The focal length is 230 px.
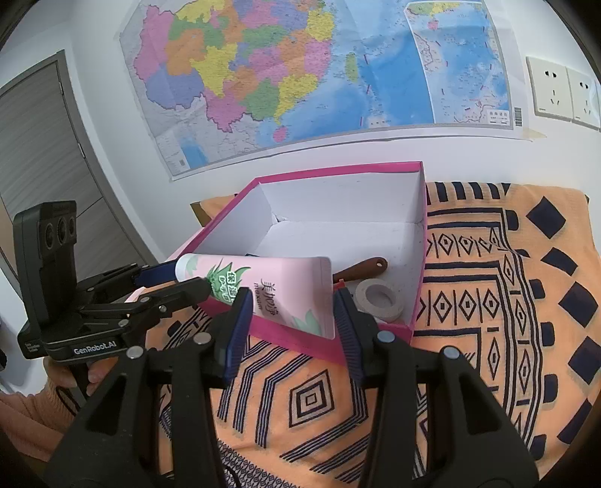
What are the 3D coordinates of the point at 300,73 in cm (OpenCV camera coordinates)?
(1.4, -26.3, 30.7)

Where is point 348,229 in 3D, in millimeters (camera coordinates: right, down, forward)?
(94, -11, 371)

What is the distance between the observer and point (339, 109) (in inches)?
12.59

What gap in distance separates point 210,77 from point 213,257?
0.429 metres

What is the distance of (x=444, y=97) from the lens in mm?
222

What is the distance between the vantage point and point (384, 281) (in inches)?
9.84

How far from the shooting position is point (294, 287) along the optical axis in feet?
0.401

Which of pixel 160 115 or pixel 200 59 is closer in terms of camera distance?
pixel 200 59

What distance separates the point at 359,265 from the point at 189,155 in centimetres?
55.1

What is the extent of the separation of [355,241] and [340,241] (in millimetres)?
24

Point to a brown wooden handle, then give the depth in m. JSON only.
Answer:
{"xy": [360, 268], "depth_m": 0.280}

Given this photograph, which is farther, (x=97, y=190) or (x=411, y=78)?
(x=97, y=190)

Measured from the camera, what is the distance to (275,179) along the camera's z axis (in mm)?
398

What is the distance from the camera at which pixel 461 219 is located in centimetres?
27.4

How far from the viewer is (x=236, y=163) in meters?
0.512

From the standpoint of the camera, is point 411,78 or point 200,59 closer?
point 411,78

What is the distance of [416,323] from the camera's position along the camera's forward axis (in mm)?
211

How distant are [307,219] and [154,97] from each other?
0.579 m
